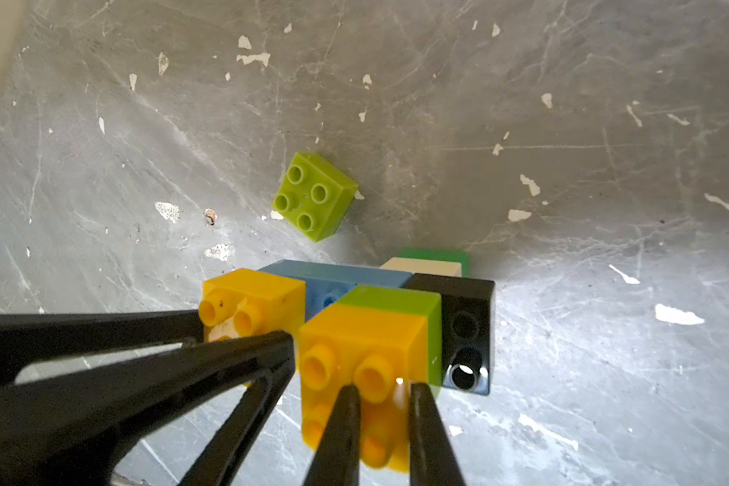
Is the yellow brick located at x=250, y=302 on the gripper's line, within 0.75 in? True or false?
False.
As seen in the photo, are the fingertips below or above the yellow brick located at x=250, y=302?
In the photo, the fingertips are below the yellow brick located at x=250, y=302.
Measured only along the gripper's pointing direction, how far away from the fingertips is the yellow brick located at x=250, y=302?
33 mm from the fingertips.
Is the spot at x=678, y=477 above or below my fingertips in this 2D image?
In the 2D image, the spot at x=678, y=477 is below the fingertips.
